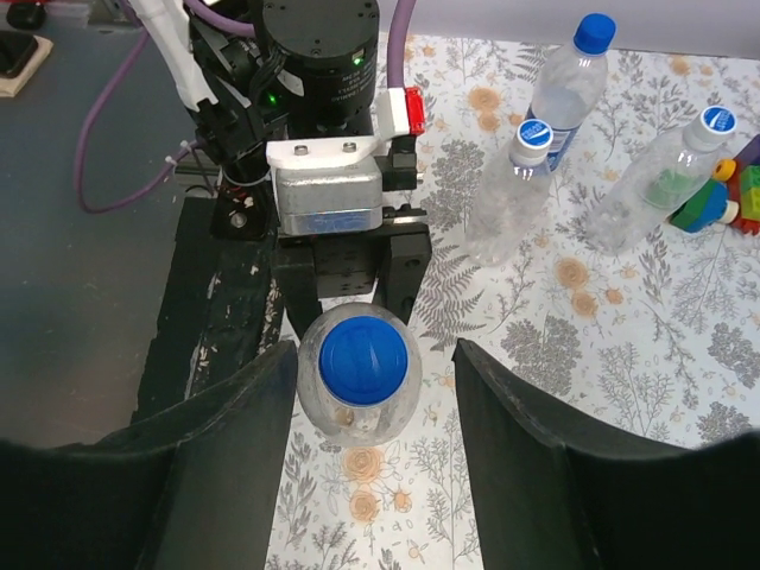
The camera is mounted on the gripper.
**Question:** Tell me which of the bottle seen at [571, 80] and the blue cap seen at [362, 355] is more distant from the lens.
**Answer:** the bottle

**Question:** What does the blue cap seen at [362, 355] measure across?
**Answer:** 2.9 centimetres

